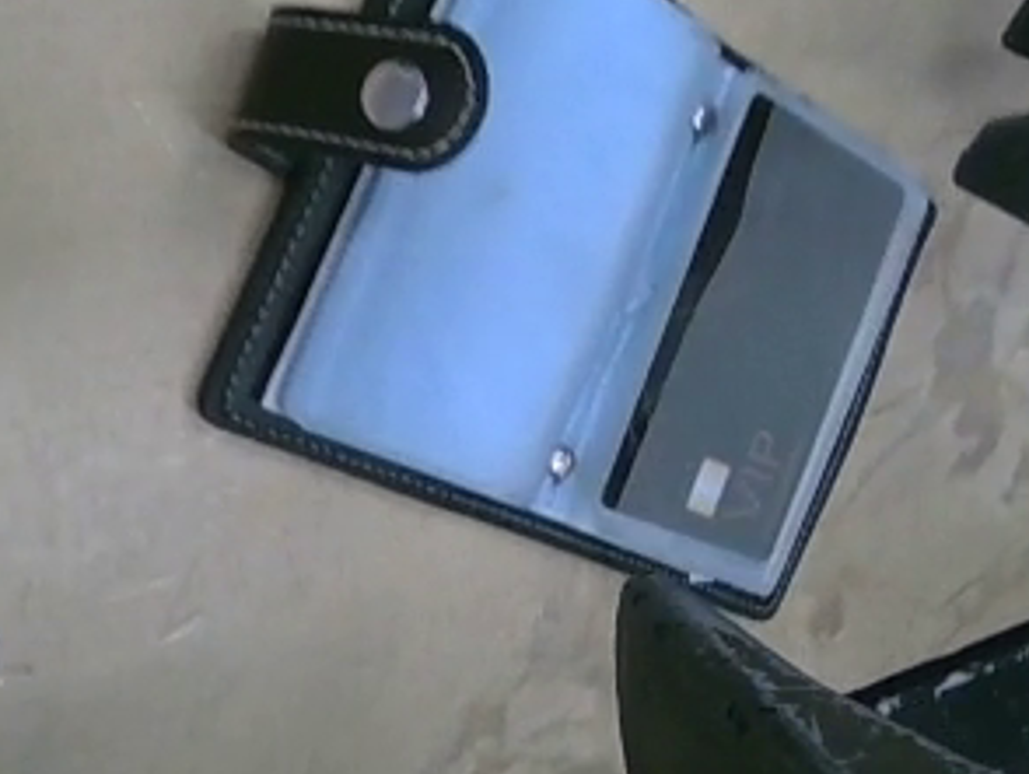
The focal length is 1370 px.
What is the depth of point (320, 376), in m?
0.225
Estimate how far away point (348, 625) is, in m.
0.250
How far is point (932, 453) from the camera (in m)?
0.340
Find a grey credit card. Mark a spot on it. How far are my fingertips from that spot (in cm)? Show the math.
Where the fingertips would meet: pixel (295, 609), depth: about 14.8 cm
Grey credit card: pixel (799, 229), depth: about 27.8 cm
Ahead = object depth - fingertip depth = 27.8 - 14.8 = 13.0 cm
Right of the fingertips: about 9.6 cm
Down from the fingertips: about -5.5 cm
Total distance = sqrt(ahead^2 + right^2 + down^2) = sqrt(13.0^2 + 9.6^2 + (-5.5)^2) = 17.1 cm
